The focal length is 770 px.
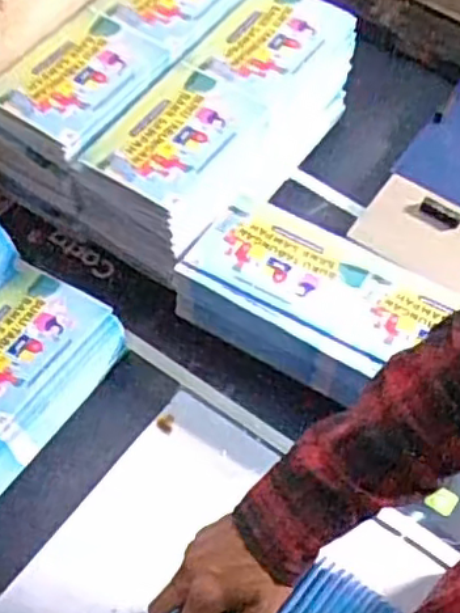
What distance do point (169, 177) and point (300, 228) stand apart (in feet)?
0.452

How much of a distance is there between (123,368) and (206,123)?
0.239m

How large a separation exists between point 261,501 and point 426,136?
0.562 m

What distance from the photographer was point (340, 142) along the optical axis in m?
0.962

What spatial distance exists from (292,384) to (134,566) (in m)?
0.248

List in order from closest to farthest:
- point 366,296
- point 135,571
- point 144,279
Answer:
point 135,571 < point 366,296 < point 144,279

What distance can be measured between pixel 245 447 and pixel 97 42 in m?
0.421

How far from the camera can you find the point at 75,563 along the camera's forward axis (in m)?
0.644

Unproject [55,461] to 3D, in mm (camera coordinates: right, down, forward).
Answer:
(-163, 146, 704)

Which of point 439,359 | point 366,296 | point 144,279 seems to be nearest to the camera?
point 439,359

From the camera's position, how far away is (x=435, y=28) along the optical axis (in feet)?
3.339

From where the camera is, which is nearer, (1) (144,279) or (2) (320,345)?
(2) (320,345)

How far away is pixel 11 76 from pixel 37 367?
0.286 meters

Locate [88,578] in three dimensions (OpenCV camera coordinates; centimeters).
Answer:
(-12.4, 23.6, 63.9)

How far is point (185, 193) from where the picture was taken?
2.330ft

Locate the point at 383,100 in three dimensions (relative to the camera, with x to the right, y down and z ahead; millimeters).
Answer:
(174, -228, 952)

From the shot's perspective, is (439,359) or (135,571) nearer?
(439,359)

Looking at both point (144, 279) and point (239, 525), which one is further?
point (144, 279)

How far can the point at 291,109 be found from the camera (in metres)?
0.903

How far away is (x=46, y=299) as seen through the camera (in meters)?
0.729

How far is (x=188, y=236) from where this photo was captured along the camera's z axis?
0.730 metres

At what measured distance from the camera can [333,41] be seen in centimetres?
88.1

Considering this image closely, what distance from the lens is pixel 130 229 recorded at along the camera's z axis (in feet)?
2.492
